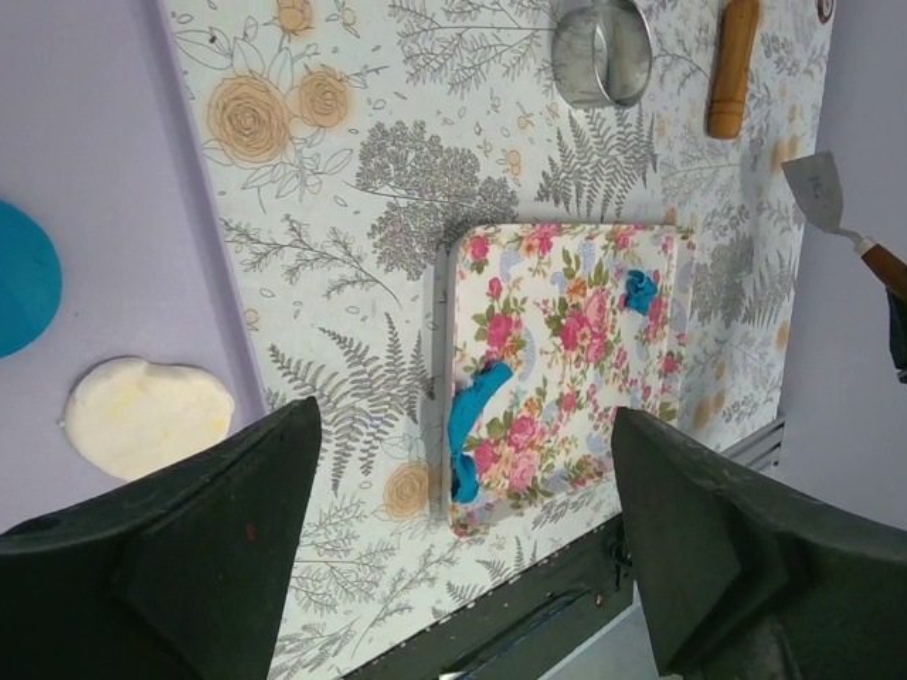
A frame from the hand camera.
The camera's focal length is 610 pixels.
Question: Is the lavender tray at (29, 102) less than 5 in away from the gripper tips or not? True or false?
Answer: false

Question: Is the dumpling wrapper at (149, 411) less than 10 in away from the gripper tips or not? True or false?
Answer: true

